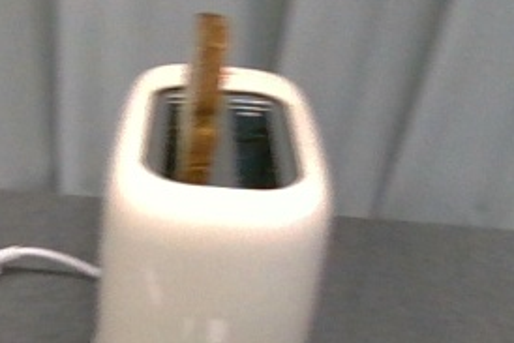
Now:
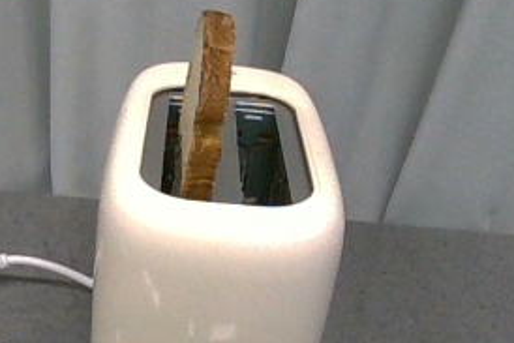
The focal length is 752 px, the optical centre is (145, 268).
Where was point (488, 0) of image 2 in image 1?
[471, 4]
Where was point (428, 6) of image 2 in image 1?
[415, 10]
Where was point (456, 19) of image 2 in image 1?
[442, 22]
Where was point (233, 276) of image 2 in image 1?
[228, 255]
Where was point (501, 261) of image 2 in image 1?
[490, 253]
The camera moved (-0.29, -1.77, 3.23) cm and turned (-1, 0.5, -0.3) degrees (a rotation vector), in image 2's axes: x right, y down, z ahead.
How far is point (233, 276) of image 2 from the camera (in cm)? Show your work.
In image 1: (228, 255)
Lens distortion: small
With the camera's turn undone = (228, 255) rotated by (1, -0.5, 0.3) degrees = (222, 242)
Disparity in y = 242 - 276 = -34 px
Pixels from centre = 242 - 268 = -26 px
Depth = (focal length * move down - pixels from centre * move ahead) / disparity = (752 * (-1.77) - (-26) * 3.23) / (-34) = (-1331.04 - (-83.98)) / (-34) = -1247.06 / (-34) = 36.7 cm
